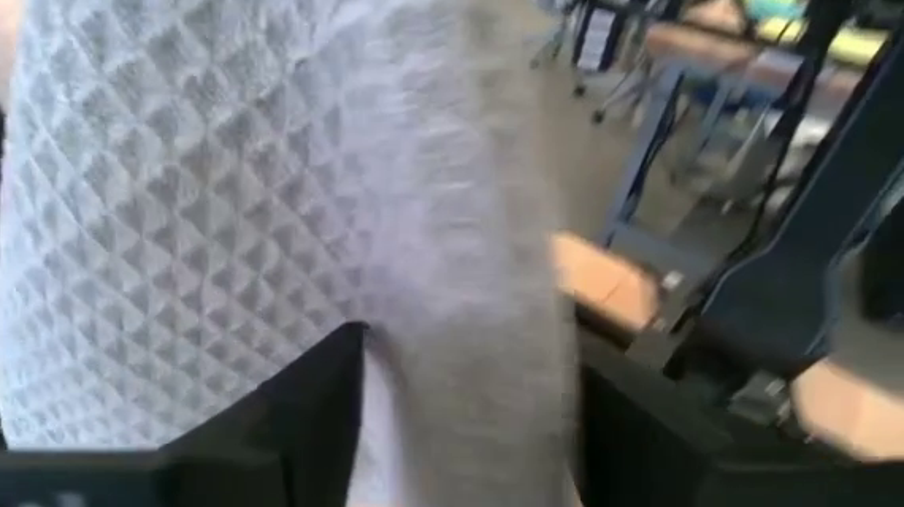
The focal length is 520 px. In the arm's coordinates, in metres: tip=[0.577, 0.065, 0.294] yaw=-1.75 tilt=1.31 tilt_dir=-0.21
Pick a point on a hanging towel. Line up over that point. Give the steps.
Hanging towel: pixel (468, 384)
Where the gripper would land: (442, 361)
Gap right in the image ≈ 0.001 m
Gap up in the image ≈ -0.017 m
Image right, in the arm's axes = (cos(yaw), sin(yaw)) = (cos(-1.75), sin(-1.75)) = (-0.178, -0.984)
Image up, in the arm's axes = (-sin(yaw), cos(yaw)) = (0.984, -0.178)
Move = gap right × image right + gap up × image up = 0.001 × (-0.178, -0.984) + (-0.017) × (0.984, -0.178) = (-0.017, 0.002) m
Target = tip + move = (0.577, 0.065) + (-0.017, 0.002) = (0.560, 0.067) m
Length of the move = √((-0.017)² + 0.002²) = 0.017 m
Lined up already (within 0.02 m)? 0.017 < 0.02, so yes
